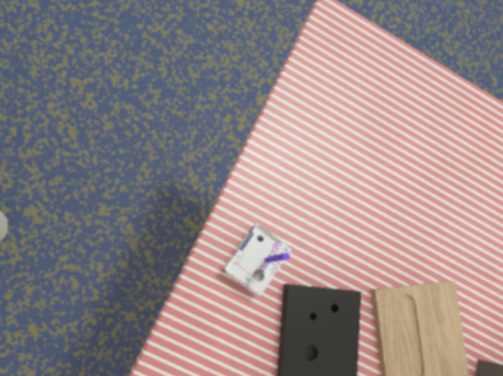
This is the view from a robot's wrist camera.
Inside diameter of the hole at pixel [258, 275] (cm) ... 1.3cm
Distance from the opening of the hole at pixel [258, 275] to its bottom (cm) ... 1.1cm
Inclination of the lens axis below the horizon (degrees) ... 71°
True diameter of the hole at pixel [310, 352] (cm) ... 1.6cm
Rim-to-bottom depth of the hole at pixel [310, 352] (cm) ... 0.8cm
